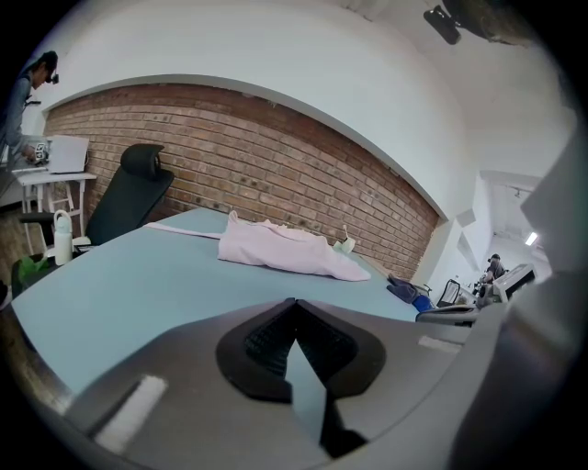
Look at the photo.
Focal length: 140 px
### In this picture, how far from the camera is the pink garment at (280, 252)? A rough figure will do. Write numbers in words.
Three hundred seventy-five millimetres

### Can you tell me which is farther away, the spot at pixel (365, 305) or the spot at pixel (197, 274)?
The spot at pixel (365, 305)

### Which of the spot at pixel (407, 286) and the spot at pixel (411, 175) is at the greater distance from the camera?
The spot at pixel (411, 175)

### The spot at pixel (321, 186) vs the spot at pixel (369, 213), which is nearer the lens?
The spot at pixel (321, 186)

